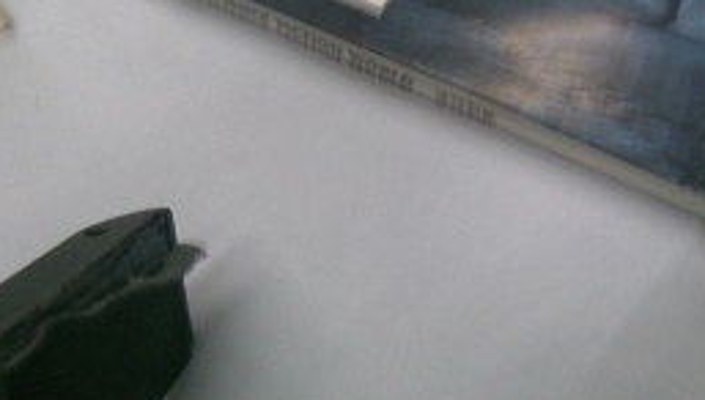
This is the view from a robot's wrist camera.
Taking depth into account, the point at (91, 365) and the point at (325, 184) are 5.2 cm apart.
The distance between the camera and the point at (676, 113) comes out to 10.4 cm.
The point at (325, 184) has a depth from the camera of 11.1 cm.
